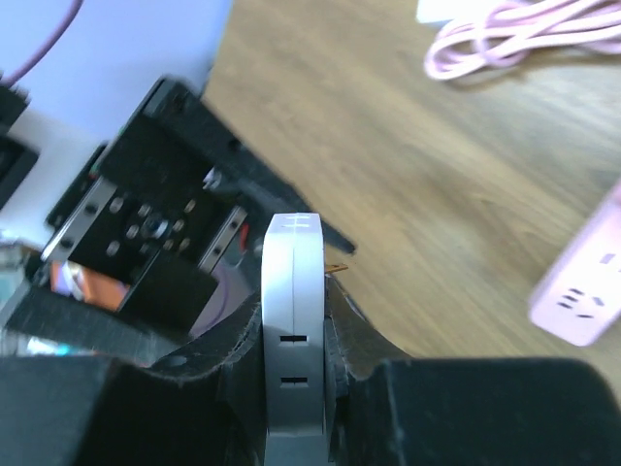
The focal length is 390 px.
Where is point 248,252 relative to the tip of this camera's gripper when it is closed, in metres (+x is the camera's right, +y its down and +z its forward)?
(-0.095, 0.008, 0.457)

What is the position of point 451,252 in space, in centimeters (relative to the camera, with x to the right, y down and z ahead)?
(13.1, 1.6, 36.0)

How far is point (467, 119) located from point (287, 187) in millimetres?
223

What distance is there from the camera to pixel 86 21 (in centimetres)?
57.3

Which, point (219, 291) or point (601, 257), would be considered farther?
point (219, 291)

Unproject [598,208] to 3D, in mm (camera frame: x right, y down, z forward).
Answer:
(207, -20, 275)

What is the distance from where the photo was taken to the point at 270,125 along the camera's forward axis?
0.554 metres

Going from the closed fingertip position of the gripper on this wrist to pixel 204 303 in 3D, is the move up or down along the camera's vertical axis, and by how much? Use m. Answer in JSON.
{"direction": "down", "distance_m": 0.023}

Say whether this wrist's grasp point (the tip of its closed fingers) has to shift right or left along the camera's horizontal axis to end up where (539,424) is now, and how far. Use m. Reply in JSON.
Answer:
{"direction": "right", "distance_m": 0.023}

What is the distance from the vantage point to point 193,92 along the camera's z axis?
18.4 centimetres

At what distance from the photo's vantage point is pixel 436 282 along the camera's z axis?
1.225 feet

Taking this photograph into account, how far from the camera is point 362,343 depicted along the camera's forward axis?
0.278 feet

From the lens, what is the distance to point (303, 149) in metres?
0.505

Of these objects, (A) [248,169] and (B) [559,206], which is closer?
(A) [248,169]

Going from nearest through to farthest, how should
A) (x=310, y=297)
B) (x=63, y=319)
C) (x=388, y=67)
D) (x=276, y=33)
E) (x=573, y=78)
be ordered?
(x=310, y=297) < (x=63, y=319) < (x=573, y=78) < (x=388, y=67) < (x=276, y=33)

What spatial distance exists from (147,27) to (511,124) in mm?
587

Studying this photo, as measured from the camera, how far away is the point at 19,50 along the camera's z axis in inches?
21.89

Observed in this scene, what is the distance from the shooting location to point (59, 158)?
0.177m

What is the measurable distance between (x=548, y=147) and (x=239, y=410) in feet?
1.026

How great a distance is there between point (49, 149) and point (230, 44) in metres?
0.522

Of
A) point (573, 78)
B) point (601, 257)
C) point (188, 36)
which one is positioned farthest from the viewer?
point (188, 36)

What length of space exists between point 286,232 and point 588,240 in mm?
229

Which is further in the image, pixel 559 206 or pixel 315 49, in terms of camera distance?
pixel 315 49

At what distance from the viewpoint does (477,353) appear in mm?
346

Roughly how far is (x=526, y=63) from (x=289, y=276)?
0.308m

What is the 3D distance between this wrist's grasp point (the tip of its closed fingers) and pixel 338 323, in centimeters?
5.2

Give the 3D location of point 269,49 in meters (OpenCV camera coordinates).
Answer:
(-0.062, -0.266, 0.546)
